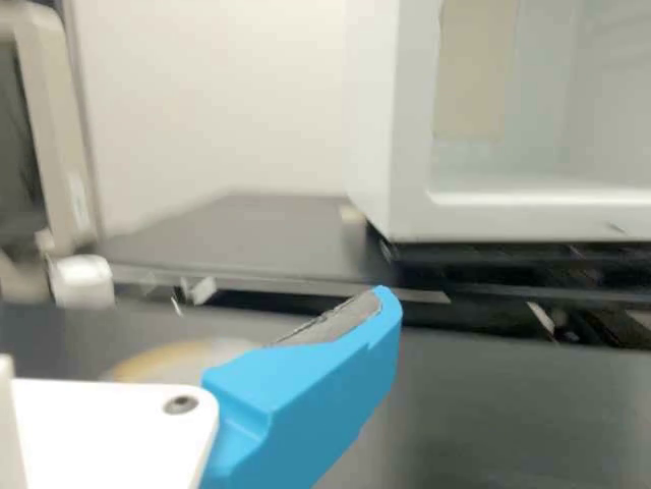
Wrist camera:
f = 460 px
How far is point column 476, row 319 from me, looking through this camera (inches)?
15.7 in.
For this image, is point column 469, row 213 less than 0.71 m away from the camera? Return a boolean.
True
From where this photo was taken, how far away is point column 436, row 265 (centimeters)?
41.5 cm.
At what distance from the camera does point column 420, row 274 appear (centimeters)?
42.9 cm.
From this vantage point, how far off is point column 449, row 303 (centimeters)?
40.2 cm.
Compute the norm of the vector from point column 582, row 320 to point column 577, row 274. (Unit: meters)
0.040 m.
